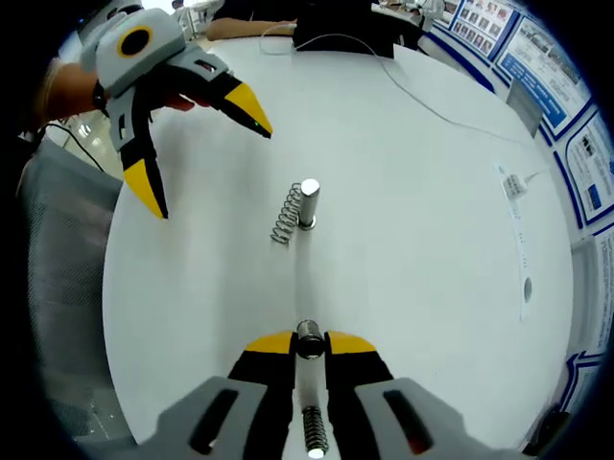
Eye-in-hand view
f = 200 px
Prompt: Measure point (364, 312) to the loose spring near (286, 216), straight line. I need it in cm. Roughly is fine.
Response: Just about 10 centimeters.

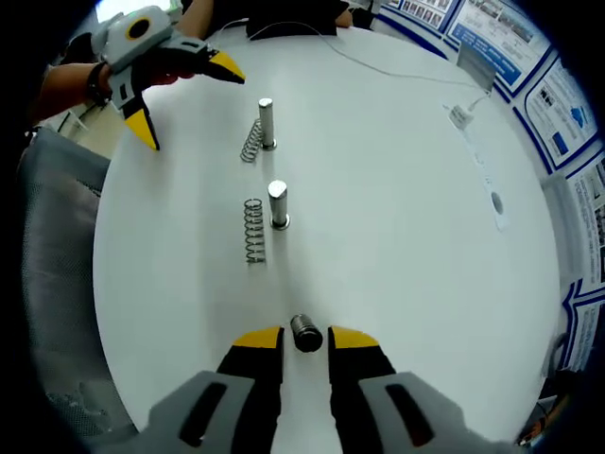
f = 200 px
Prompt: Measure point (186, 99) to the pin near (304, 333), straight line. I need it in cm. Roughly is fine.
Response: Just about 33 centimeters.

